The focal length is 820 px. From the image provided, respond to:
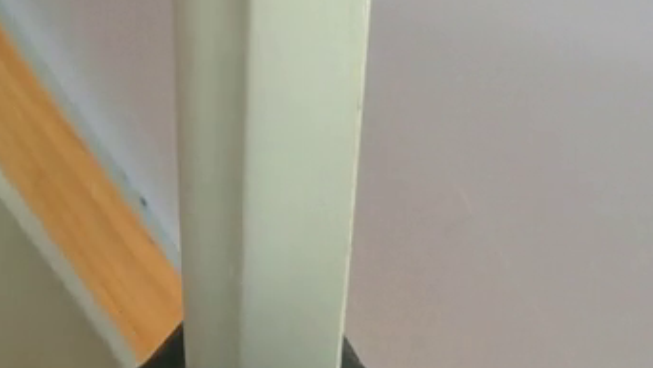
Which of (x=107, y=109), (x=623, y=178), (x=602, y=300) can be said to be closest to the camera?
(x=623, y=178)

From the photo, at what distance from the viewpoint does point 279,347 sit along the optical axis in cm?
7.6

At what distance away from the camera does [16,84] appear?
2.070ft

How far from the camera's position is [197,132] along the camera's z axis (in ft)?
0.239

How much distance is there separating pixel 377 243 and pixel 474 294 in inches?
3.31

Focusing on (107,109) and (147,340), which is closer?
(147,340)

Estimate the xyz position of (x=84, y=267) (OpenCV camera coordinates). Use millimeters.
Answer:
(-179, 63, 602)

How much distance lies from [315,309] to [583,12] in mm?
500

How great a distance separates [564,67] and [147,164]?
342 millimetres

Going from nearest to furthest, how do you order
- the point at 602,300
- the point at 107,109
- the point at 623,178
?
1. the point at 623,178
2. the point at 602,300
3. the point at 107,109

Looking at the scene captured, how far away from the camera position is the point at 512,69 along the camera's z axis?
56.0cm

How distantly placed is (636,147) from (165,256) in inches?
14.53

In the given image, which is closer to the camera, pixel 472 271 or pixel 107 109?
pixel 472 271

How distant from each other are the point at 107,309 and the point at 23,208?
21.4 cm

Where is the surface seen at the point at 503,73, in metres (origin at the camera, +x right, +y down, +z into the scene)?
(0.119, -0.074, 0.563)

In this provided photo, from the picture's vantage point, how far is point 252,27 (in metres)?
0.067

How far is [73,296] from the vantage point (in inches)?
15.86

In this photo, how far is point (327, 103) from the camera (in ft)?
0.230

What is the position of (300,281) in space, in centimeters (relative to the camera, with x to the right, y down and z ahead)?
(-0.2, 0.9, 7.4)

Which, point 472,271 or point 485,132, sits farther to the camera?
point 472,271

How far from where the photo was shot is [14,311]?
1.383ft

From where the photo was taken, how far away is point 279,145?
0.070 m

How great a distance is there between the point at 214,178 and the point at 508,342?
594 millimetres
